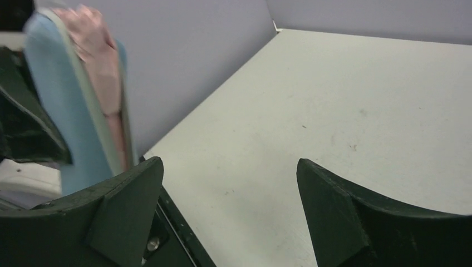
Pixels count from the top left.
Query: Should you shift left or right to be lined up with the case seen at (52,105)?
Result: left
Query: right shift needed to reach the umbrella seen at (99,53)?
Result: no
Query: From the tips of the fingers, how far forward along the approach axis is the umbrella seen at (99,53)?
Result: about 2.2 in
